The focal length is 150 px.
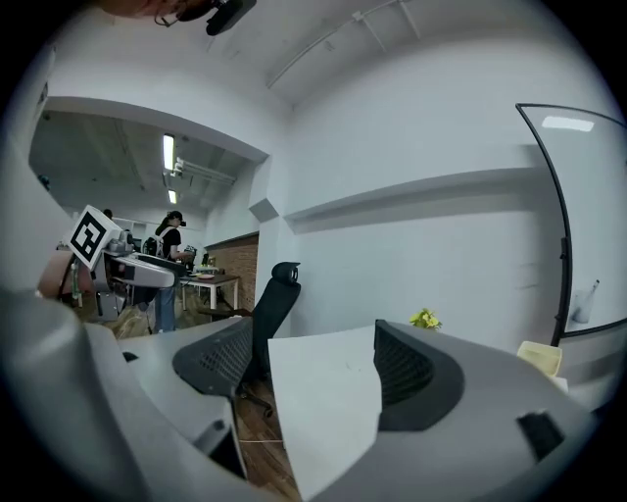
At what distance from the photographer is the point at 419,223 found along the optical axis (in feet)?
2.340

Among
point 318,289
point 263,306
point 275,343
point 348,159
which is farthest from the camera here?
point 318,289

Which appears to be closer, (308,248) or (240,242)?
(308,248)

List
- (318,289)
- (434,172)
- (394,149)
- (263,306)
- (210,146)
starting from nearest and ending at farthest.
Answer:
(434,172), (394,149), (263,306), (318,289), (210,146)

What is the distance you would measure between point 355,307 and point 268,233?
3.368 feet

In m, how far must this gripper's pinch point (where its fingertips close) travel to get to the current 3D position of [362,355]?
0.468

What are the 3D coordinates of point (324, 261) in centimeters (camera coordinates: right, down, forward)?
(8.3, 9.7, 113.2)

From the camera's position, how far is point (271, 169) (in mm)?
1278

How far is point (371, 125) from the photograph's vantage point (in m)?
0.791

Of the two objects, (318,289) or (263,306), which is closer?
(263,306)

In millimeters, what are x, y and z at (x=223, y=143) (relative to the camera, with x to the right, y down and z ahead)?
(-901, -1051, 1156)

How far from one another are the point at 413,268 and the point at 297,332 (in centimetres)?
110.5

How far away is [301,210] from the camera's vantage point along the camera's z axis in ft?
3.797

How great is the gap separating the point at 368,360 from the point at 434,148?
3.216ft

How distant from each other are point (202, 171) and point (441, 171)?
3851 millimetres

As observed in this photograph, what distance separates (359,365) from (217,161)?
389.4 centimetres

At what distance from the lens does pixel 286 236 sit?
4.466 ft

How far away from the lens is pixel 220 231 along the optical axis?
2.988m

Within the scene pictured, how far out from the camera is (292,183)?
1.287 meters

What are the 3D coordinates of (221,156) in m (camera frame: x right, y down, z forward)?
(-1.906, -1.912, 2.473)

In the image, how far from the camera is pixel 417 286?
0.691m

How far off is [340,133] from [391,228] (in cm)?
82.8

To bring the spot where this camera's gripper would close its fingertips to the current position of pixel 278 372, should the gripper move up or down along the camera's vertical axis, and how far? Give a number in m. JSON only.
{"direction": "down", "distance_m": 0.277}

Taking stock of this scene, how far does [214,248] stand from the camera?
3.886m

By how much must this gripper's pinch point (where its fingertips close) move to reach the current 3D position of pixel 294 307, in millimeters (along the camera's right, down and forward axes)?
(-176, 493, 1208)

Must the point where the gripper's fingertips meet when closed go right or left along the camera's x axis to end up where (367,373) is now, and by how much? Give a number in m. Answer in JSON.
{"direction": "right", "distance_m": 0.157}

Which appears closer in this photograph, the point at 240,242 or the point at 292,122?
the point at 292,122
